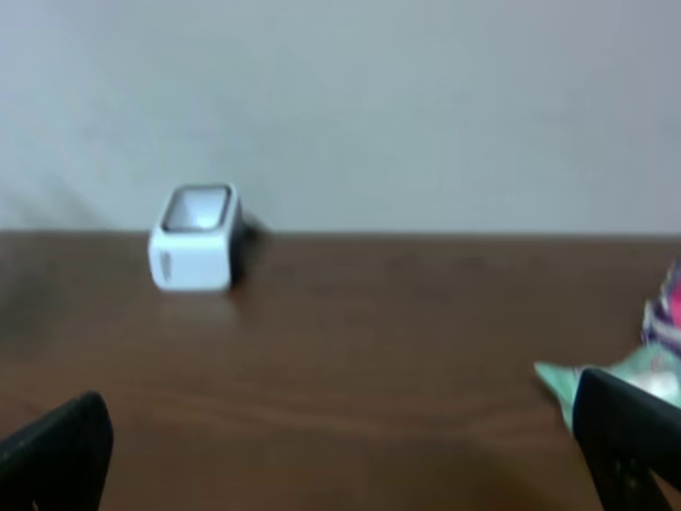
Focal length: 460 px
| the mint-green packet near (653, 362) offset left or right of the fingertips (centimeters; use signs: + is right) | +23 |
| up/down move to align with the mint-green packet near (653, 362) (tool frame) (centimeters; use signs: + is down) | +14 |
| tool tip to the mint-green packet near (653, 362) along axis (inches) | 8 |
